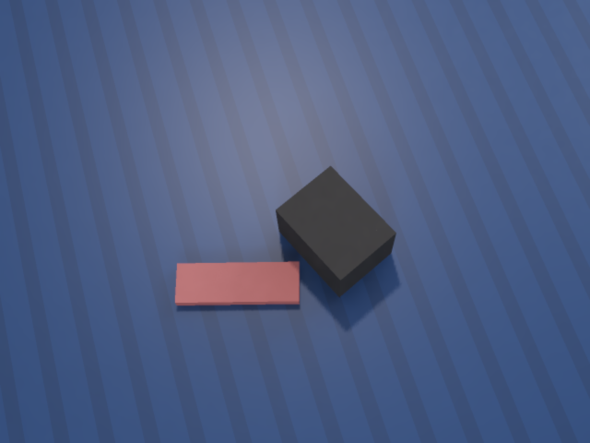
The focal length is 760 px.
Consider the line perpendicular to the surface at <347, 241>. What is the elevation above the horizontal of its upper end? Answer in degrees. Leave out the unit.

90

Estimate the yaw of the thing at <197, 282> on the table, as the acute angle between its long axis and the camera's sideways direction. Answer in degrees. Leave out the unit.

0

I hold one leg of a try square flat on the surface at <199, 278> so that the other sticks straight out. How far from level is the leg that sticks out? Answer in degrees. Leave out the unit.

90

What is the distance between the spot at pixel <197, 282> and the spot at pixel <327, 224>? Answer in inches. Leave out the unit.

4

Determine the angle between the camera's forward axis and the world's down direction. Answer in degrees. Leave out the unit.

21

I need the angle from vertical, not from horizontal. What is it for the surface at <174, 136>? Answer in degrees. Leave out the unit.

90

